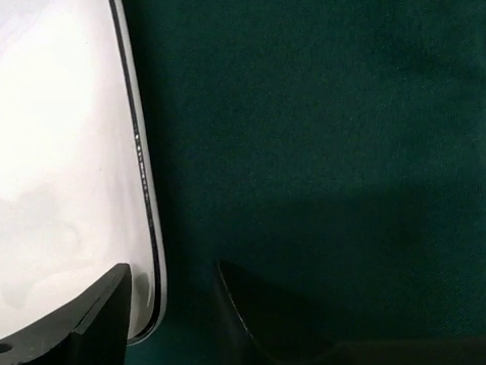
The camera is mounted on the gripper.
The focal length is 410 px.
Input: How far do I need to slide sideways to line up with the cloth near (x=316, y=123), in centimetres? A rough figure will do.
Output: Right by 5cm.
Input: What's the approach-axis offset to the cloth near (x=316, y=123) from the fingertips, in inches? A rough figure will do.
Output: 1in.
